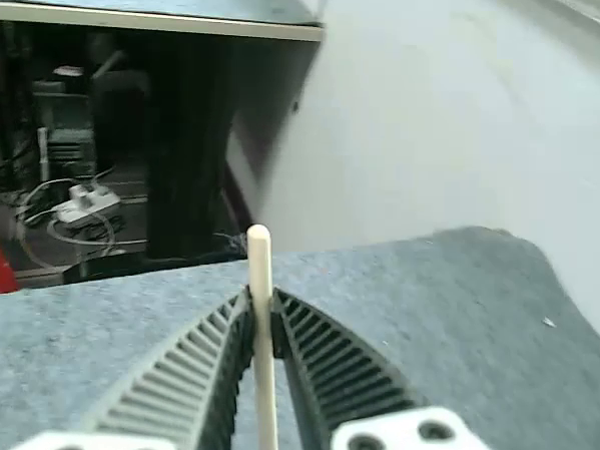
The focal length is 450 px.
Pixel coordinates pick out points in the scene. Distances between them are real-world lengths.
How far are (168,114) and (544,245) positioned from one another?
805 millimetres

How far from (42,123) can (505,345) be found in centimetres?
129.1

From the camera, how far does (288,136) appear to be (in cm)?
111.3

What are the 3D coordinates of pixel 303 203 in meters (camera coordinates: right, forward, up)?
(0.007, 1.055, 0.049)

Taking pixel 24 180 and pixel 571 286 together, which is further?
pixel 24 180

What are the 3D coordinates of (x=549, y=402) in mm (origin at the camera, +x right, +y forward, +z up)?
(216, 392, -153)

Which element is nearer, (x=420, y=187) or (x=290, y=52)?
(x=420, y=187)

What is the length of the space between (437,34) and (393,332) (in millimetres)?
460

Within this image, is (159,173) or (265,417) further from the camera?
(159,173)

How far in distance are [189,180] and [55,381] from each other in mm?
832

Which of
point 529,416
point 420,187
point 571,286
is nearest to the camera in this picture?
point 529,416

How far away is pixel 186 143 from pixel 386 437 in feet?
3.35

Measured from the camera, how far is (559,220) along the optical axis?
49.4 centimetres

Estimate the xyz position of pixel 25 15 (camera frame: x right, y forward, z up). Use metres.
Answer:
(-0.407, 0.670, 0.310)

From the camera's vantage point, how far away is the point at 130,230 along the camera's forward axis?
50.85 inches

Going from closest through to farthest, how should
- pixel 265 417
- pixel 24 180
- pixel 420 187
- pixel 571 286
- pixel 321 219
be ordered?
pixel 265 417 < pixel 571 286 < pixel 420 187 < pixel 321 219 < pixel 24 180

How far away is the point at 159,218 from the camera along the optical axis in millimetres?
1179

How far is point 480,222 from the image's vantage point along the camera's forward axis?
591 millimetres

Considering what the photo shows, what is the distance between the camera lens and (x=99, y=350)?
314 millimetres

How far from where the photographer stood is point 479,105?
58.5 cm

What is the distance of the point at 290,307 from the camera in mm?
120

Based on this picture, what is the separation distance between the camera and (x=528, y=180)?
526 millimetres

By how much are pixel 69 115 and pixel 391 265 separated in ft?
3.82
